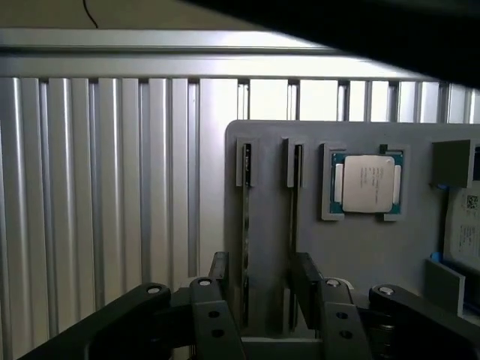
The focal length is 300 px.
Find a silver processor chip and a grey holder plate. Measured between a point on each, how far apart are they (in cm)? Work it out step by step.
Silver processor chip: pixel (369, 174), depth ≈ 21.7 cm
Grey holder plate: pixel (361, 249), depth ≈ 23.5 cm
Gap across the image ≈ 5.9 cm
Depth gap = 23.5 - 21.7 = 1.8 cm
Distance = sqrt(gap across the image^2 + depth gap^2) = sqrt(5.9^2 + 1.8^2) = 6.2 cm
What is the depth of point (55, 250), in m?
0.245
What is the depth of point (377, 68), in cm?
23.4
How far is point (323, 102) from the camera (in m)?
0.235
